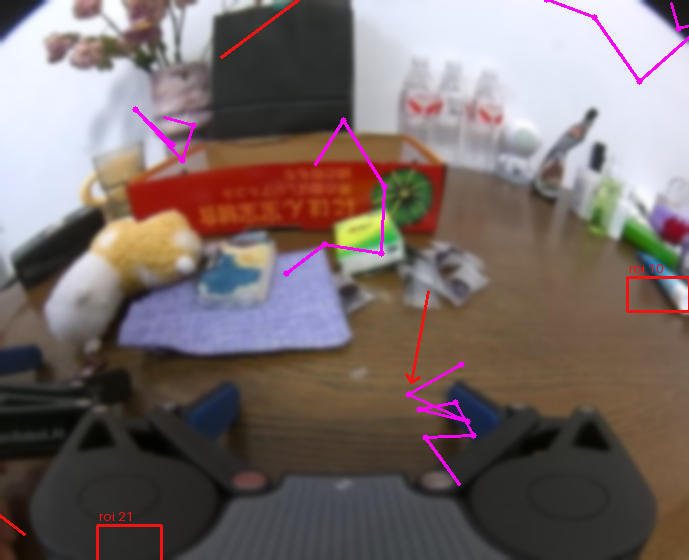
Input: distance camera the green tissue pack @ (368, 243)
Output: Approx. 229 millimetres.
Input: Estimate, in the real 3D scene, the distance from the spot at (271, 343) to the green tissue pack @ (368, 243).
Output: Approx. 104 millimetres.
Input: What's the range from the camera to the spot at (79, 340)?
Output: Approx. 160 millimetres.
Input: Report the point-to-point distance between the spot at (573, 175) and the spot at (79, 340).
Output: Approx. 870 millimetres.
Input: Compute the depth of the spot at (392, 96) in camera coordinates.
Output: Approx. 516 millimetres.
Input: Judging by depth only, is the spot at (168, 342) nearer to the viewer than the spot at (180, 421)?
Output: Nope.
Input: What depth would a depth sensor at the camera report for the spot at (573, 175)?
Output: Approx. 553 millimetres.
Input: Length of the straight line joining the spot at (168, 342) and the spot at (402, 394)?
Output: Approx. 132 millimetres.
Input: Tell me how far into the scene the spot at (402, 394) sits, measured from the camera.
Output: Approx. 156 millimetres.
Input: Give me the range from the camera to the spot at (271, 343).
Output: Approx. 173 millimetres.
